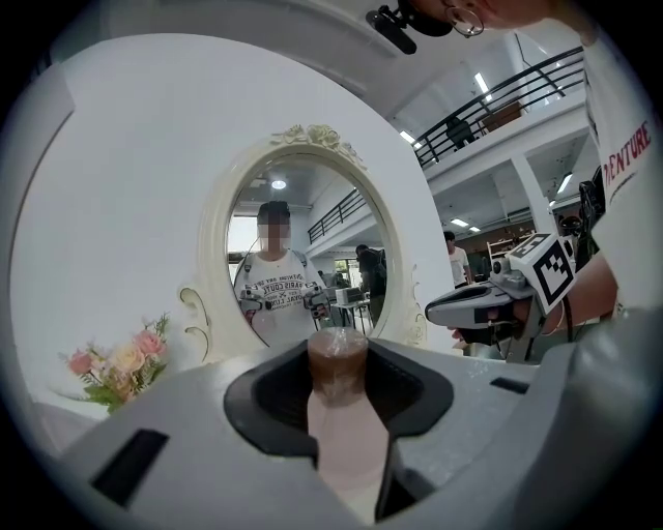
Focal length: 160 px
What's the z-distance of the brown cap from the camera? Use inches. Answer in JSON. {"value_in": 3.4}
